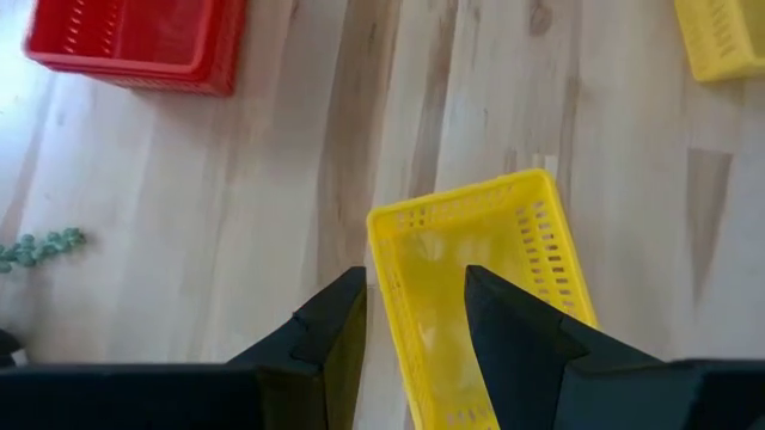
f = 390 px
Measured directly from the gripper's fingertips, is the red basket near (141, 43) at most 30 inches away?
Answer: yes
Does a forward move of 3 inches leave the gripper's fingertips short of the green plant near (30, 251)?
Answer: yes
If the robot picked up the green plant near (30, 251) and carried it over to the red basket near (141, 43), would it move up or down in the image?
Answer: up
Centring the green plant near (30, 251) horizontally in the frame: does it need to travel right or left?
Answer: right
